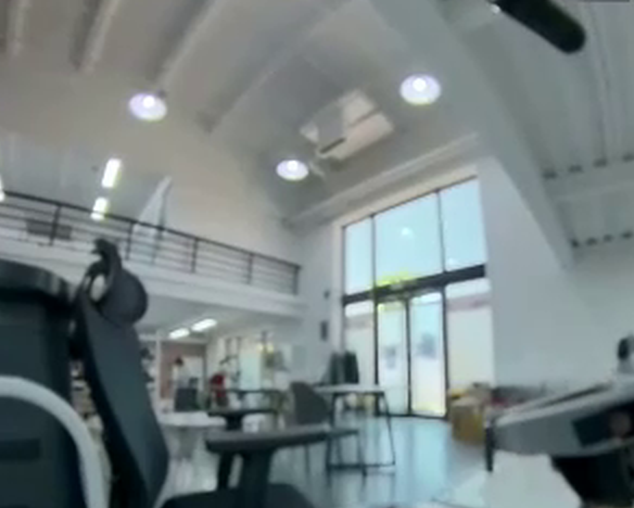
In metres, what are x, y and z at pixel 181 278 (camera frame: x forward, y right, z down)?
(6.032, -2.490, 0.381)

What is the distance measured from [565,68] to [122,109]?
649.7 centimetres

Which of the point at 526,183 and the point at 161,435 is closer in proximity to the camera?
the point at 161,435

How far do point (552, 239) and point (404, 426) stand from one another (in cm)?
354.1

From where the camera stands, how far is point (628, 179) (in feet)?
6.695

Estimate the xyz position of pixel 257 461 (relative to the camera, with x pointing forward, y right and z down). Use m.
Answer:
(0.526, -0.125, 0.371)

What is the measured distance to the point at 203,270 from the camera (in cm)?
645.8

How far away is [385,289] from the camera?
613.3 centimetres

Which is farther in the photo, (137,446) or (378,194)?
(378,194)

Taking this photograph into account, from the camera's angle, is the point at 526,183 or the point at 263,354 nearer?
the point at 526,183

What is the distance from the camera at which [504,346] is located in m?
3.949

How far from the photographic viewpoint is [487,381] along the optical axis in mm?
4222

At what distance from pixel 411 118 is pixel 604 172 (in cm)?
408.5

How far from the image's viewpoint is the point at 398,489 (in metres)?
1.843

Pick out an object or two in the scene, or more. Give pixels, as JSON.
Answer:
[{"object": "white arched faucet", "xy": [3, 391]}]

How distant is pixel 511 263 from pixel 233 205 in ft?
17.764

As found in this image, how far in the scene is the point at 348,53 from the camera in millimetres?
5022

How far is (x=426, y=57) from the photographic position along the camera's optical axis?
153.3 centimetres
